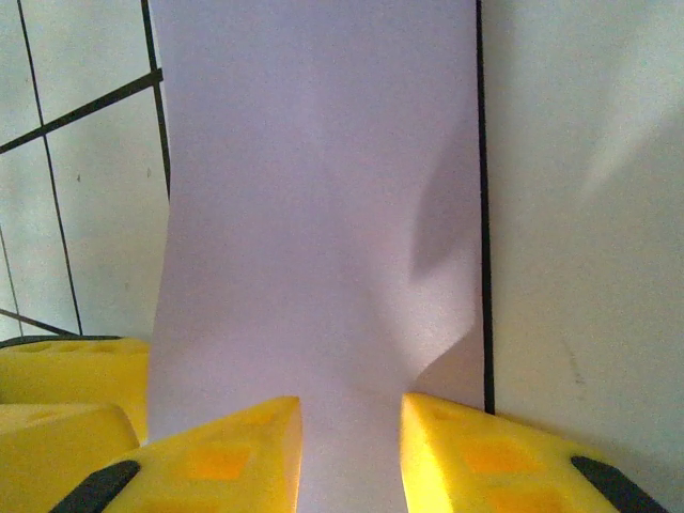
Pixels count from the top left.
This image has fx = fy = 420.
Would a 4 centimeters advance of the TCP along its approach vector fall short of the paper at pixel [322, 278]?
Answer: nope
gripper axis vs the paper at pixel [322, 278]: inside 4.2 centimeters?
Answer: yep
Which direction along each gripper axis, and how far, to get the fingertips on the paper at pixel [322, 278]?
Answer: left: 0.7 centimeters; up: 2.3 centimeters; forward: 2.1 centimeters
